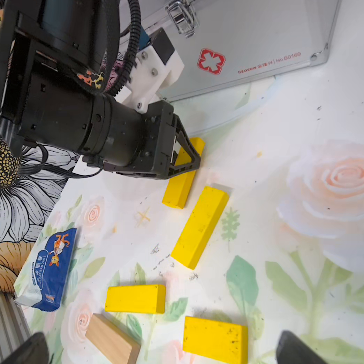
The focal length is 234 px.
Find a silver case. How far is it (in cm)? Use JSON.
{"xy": [249, 35], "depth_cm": 26.8}
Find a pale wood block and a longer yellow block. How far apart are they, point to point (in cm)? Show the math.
Pale wood block: pixel (113, 341), depth ~ 29.3 cm
Longer yellow block: pixel (200, 230), depth ~ 27.2 cm
Gap in the image plane ~ 16.7 cm
Depth gap = 29.3 - 27.2 = 2.1 cm
Distance = sqrt(gap in the image plane**2 + depth gap**2) = sqrt(16.7**2 + 2.1**2) = 16.8 cm
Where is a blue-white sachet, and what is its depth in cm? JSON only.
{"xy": [50, 271], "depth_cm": 42.5}
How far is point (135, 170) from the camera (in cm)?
24.7
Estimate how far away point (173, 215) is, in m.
0.317
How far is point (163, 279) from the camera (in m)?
0.292
